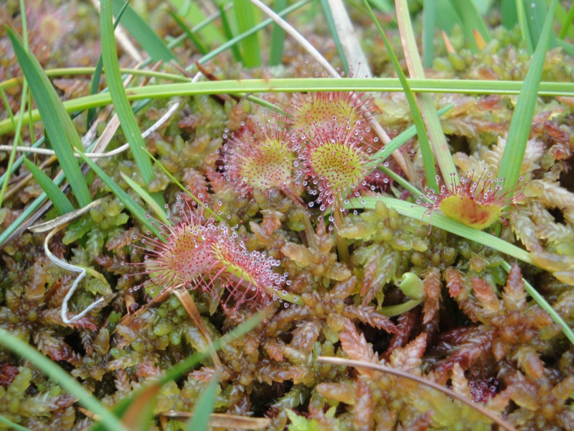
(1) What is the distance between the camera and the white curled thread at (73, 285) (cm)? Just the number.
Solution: 10.2
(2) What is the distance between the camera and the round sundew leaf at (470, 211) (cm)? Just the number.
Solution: 9.8
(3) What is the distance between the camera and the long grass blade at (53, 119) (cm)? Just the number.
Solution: 10.4
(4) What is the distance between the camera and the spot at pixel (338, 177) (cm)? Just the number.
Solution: 10.2
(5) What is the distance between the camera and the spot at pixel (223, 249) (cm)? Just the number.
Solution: 9.9
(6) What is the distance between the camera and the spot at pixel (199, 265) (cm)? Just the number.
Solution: 10.0
